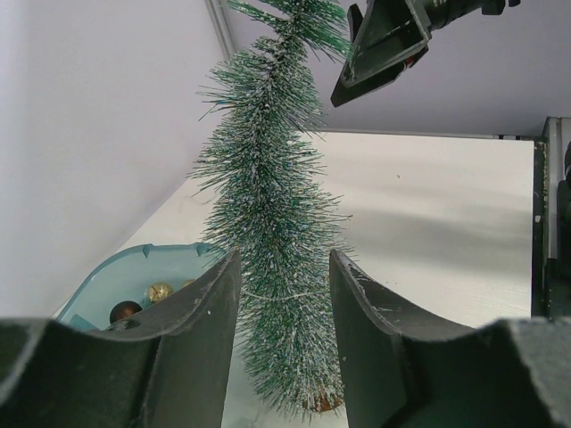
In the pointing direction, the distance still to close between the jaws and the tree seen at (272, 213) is 85 millimeters.
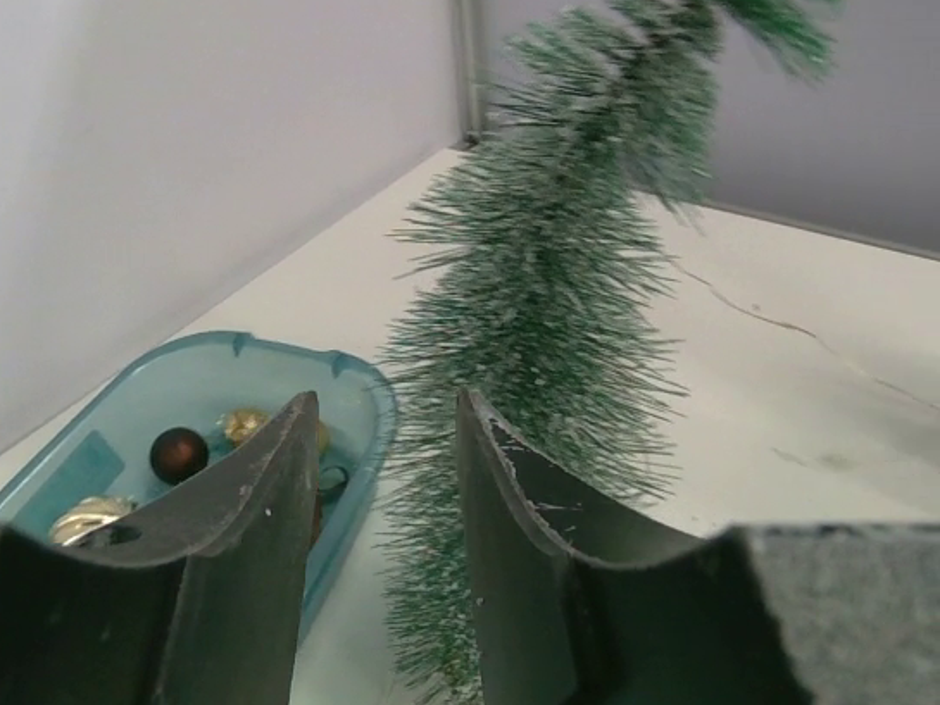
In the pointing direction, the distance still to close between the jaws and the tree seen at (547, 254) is 86 millimeters.
